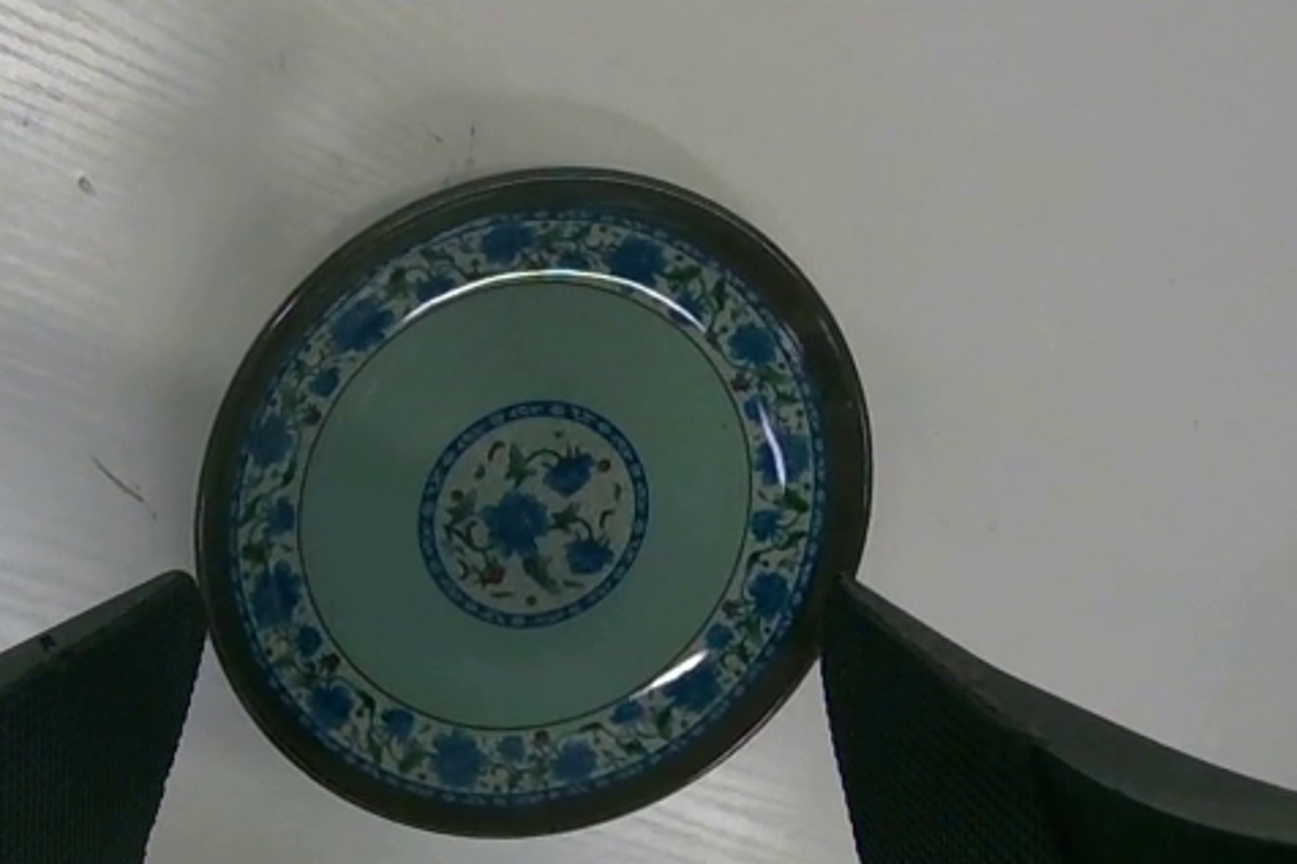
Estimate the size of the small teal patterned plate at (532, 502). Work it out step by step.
Real span ≈ 14.9 cm
Opposite edges: (200, 501), (867, 501)
Span in the image = 867 − 200 = 667 px
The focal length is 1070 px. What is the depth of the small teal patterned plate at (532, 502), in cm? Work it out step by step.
Distance = focal length × real span / span in the image = 1070 × 14.9 / 667 = 23.9 cm
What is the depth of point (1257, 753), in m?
0.34
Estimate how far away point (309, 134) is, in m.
0.21
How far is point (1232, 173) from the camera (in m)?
0.27
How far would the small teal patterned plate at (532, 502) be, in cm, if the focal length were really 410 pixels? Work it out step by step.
Distance = focal length × real span / span in the image = 410 × 14.9 / 667 = 9.2 cm
